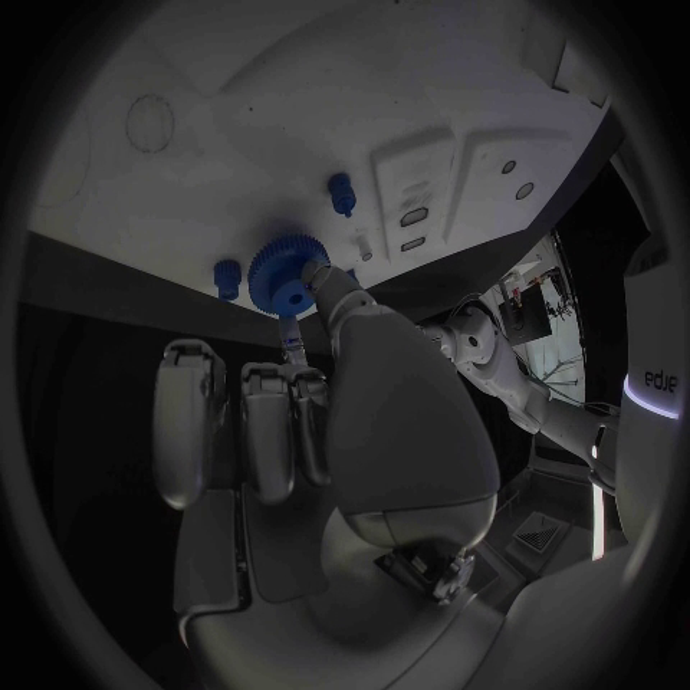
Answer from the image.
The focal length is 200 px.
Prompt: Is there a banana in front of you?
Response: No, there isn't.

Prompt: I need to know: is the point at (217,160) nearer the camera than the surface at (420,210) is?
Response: yes

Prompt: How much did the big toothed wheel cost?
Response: I can't tell from the photo.

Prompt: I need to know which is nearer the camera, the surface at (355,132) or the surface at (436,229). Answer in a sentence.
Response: Between the surface at (355,132) and the surface at (436,229), the one that comes first in depth is the surface at (355,132).

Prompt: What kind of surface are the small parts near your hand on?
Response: They are on a pale, smooth surface with some raised and recessed shapes.

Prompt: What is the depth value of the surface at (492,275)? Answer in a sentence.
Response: Judging by eye, the surface at (492,275) is 35.9 cm from the camera.

